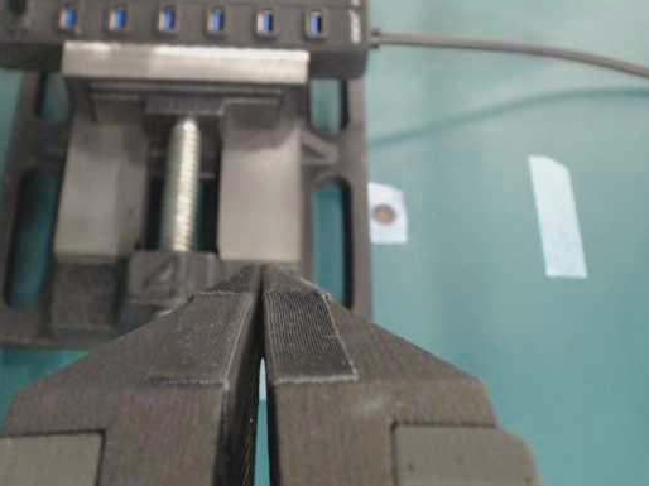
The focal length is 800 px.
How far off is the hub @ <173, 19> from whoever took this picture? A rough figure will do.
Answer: 33cm
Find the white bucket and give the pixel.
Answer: I don't see a white bucket.
